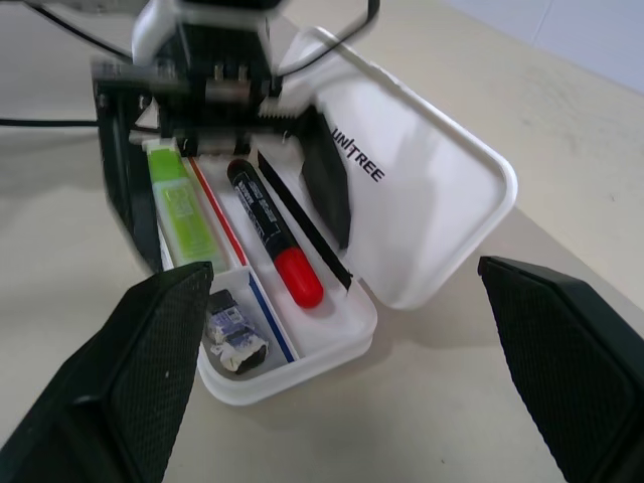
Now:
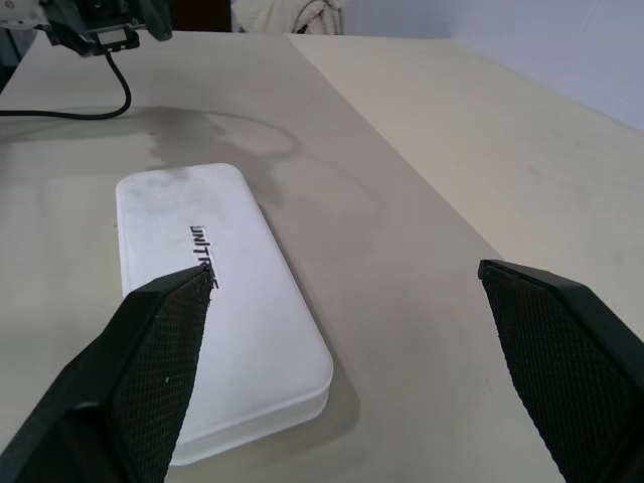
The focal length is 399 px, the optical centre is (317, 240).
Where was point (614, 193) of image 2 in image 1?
[597, 142]
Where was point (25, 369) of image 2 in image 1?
[50, 342]
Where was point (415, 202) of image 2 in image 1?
hidden
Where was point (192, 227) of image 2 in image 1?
moved
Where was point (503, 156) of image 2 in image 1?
[490, 112]
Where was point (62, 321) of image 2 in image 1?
[79, 295]
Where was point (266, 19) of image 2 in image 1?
out of view
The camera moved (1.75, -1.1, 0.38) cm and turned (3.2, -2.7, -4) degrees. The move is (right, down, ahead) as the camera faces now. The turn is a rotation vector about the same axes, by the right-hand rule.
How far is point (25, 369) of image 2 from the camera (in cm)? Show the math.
Match in image 1: (50, 342)
Lens distortion: small
Without the rotation = (50, 342) rotated by (-3.2, 2.7, 4) degrees = (66, 345)
Shift in x = 66 - 25 = 41 px
Pixels from centre = 66 - 317 = -251 px
Depth = (focal length * move right - pixels from centre * move ahead) / shift = (399 * 1.75 - (-251) * 0.38) / 41 = (698.25 - (-95.38)) / 41 = 793.63 / 41 = 19.4 cm
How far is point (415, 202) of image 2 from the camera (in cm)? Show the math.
Match in image 1: hidden, so can't triangulate
Depth: about 33.0 cm
